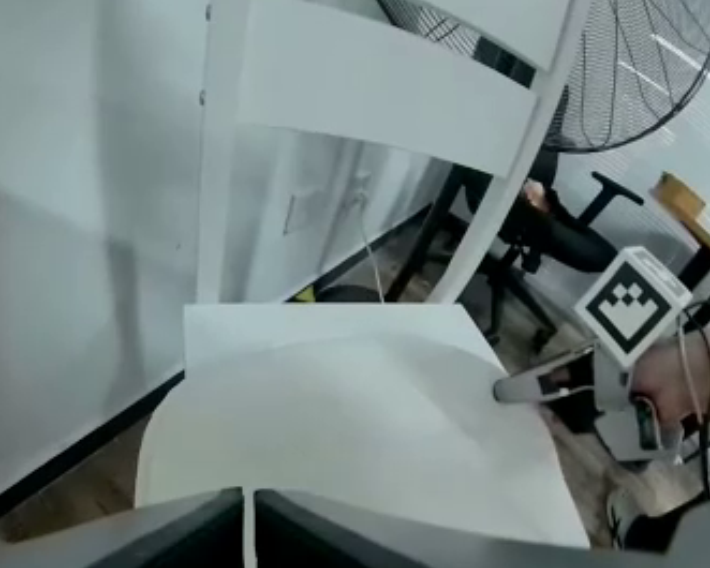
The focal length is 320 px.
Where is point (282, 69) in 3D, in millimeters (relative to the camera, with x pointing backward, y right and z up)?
(-231, -46, 169)

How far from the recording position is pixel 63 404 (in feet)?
1.15

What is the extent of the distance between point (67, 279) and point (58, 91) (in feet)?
0.72

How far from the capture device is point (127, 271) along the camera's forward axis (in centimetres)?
37.3

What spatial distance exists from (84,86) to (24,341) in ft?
1.02

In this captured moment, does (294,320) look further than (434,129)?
Yes

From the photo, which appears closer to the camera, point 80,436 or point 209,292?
point 209,292

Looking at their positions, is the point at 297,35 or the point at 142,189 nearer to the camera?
the point at 297,35

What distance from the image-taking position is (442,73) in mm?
287

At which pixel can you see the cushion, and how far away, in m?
[355, 440], 0.270 m

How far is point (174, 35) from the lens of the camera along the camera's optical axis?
267mm

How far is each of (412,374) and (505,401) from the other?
0.372ft

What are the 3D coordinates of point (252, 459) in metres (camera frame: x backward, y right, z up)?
(-0.220, -0.074, -0.138)

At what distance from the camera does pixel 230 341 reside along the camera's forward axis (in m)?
0.31

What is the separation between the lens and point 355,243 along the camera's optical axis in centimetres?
119.9

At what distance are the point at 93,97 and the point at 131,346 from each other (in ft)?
1.30

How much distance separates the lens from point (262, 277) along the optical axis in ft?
2.42

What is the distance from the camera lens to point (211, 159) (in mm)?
245
